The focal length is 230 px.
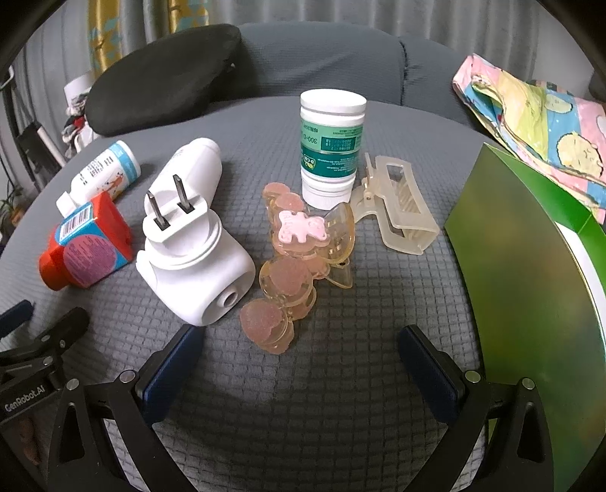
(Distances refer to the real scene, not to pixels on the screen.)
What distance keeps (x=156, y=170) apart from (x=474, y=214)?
0.316m

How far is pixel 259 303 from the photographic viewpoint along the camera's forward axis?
0.107 meters

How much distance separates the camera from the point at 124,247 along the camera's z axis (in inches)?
5.45

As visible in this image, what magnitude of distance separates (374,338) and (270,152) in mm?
216

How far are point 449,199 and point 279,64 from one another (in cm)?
45.0

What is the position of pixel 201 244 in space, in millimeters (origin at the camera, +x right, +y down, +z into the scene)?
(-43, -6, 95)

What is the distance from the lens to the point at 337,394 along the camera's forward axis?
0.103 metres

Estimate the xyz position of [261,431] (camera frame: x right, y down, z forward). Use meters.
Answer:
(-0.020, 0.084, 0.091)

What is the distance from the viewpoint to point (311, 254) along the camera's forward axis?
12.0 centimetres

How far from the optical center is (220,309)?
119 mm

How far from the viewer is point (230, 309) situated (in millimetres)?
131

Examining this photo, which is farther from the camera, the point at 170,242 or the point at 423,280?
the point at 423,280

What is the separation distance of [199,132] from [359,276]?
308mm

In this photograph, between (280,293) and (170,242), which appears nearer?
(170,242)

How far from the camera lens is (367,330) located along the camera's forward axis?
0.406 ft

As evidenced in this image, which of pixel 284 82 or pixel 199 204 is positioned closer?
pixel 199 204

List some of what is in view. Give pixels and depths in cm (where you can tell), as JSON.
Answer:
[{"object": "upright green-labelled bottle", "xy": [331, 144], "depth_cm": 13.0}, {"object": "colourful cloth", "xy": [530, 114]}, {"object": "green box", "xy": [530, 288]}]

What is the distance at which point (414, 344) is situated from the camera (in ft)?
0.314
